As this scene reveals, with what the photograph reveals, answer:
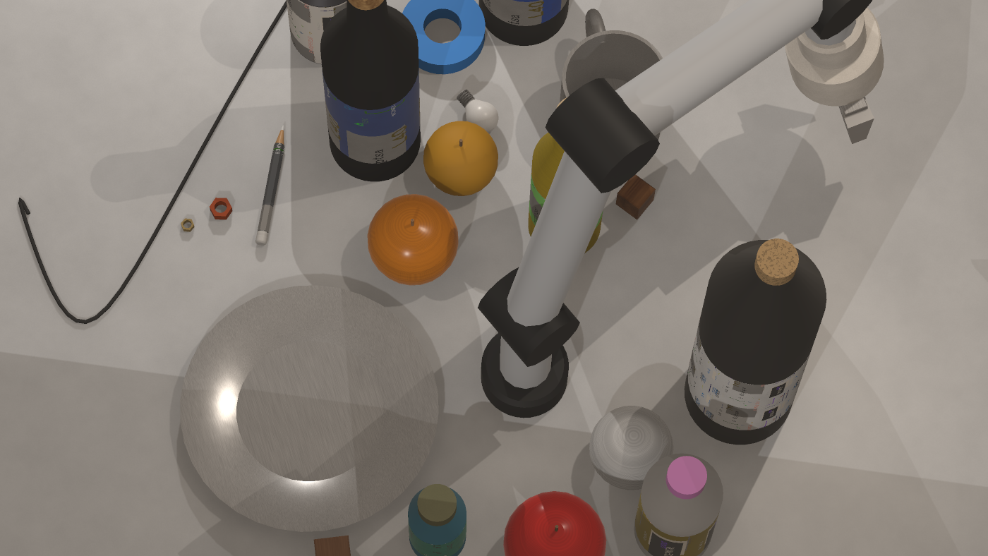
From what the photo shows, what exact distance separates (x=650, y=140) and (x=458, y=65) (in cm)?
51.4

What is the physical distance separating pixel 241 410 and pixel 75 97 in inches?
12.27

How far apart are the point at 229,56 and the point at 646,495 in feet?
1.78

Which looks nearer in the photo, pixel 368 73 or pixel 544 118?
pixel 368 73

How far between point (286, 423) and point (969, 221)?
58.7cm

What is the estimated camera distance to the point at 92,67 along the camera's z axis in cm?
253.4

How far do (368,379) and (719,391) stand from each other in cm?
29.7

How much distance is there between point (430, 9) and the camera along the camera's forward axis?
2535mm

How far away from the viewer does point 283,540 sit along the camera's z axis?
7.859 ft

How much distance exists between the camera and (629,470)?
2362 mm

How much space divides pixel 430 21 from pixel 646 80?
1.670 feet

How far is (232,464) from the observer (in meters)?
2.40

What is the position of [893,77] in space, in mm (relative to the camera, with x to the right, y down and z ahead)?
(336, -169, 2540)

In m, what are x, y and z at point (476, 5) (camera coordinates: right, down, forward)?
(-0.015, -0.229, 2.537)

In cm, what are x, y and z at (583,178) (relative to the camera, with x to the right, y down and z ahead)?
(6.1, -6.9, 207.4)

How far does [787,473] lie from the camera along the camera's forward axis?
242.0 centimetres

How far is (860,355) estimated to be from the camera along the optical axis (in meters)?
2.46

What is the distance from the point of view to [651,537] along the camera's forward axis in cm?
234.1

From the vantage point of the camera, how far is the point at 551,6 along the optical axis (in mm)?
2488
